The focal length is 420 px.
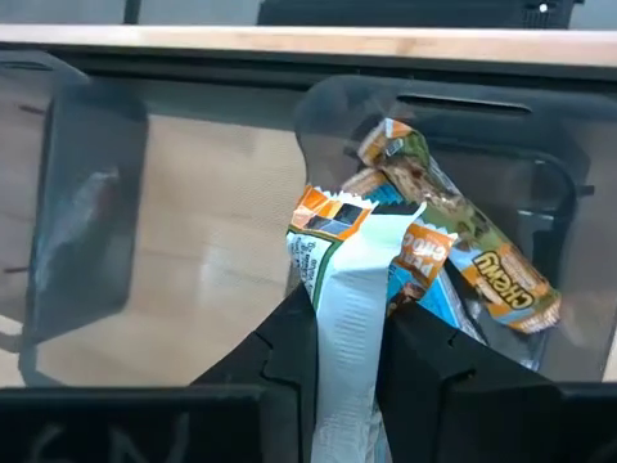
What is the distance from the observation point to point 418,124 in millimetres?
222

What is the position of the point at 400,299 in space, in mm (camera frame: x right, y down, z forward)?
(19, 14, 89)

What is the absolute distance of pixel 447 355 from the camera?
0.220ft

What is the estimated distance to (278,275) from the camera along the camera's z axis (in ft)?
0.931

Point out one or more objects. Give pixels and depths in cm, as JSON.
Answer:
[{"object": "bar", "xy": [345, 309], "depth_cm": 8.2}]

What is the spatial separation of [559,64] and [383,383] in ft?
0.637

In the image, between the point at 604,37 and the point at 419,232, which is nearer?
the point at 419,232

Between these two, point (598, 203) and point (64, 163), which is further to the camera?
point (64, 163)

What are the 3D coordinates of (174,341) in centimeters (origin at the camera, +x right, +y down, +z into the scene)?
(-10.3, 8.4, 32.1)

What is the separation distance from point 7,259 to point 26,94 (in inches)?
5.63

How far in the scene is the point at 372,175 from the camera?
233mm

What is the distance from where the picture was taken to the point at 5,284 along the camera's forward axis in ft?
1.162

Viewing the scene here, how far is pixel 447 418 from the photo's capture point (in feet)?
0.199

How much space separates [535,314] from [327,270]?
16.3cm

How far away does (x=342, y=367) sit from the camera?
0.085m

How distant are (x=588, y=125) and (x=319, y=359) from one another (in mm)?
184

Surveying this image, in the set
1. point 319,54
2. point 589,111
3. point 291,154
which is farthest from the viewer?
point 291,154

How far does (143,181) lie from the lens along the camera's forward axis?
0.331 meters
